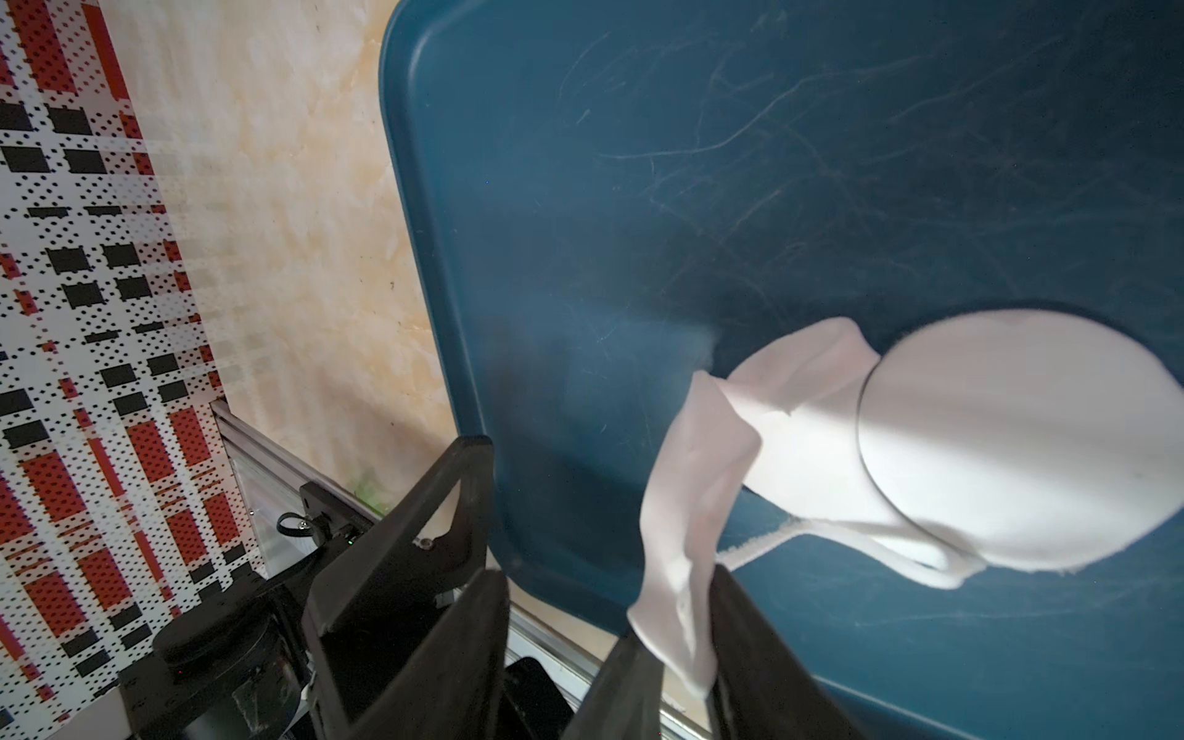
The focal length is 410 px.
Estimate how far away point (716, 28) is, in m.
0.12
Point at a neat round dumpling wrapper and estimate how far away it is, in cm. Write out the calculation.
Pixel: (1019, 436)
Edge pixels: (1020, 310), (1020, 570)
Span in pixels = 570 - 310 = 260 px
Actual span ≈ 6.7 cm
Depth = focal length * actual span / span in pixels = 410 * 6.7 / 260 = 10.6 cm
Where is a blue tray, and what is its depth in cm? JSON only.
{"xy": [639, 193], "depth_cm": 14.2}
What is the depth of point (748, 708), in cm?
6.9
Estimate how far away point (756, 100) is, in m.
0.12
